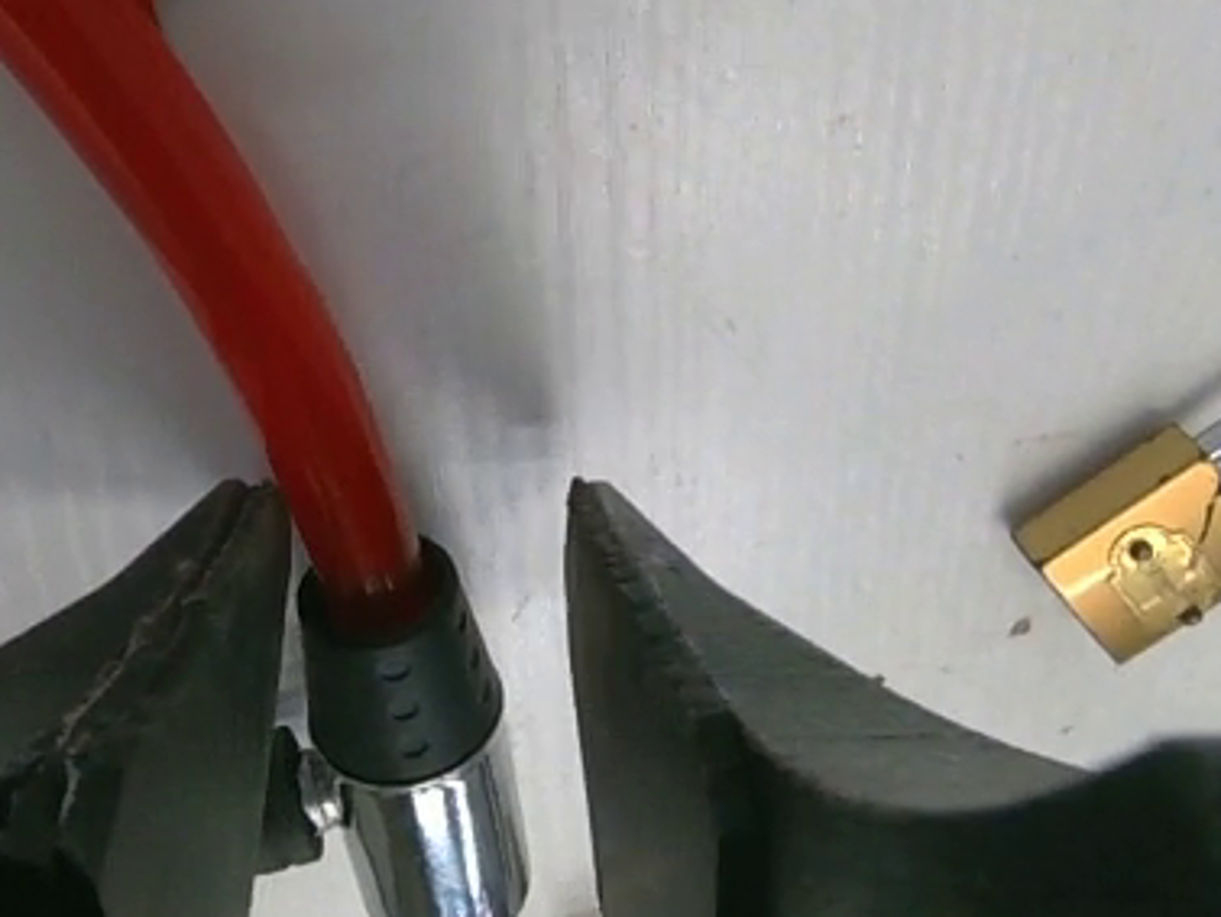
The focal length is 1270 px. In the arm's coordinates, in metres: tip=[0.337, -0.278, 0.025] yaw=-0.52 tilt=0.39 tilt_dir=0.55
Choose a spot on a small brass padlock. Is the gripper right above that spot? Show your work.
Small brass padlock: at (1144, 545)
Going straight down, the gripper lands at: (423, 503)
Offset right in the image ~ 0.096 m
Offset up in the image ~ -0.017 m
Image right, in the arm's axes = (cos(yaw), sin(yaw)) = (cos(-0.52), sin(-0.52)) = (0.868, -0.497)
Image up, in the arm's axes = (-sin(yaw), cos(yaw)) = (0.497, 0.868)
Move = offset right * image right + offset up * image up = 0.096 * (0.868, -0.497) + (-0.017) * (0.497, 0.868) = (0.075, -0.062) m
Target = tip + move = (0.337, -0.278) + (0.075, -0.062) = (0.412, -0.340) m
Length of the move = sqrt(0.075**2 + (-0.062)**2) = 0.097 m
Lined up (within 0.02 m)? 0.097 >= 0.02, so no
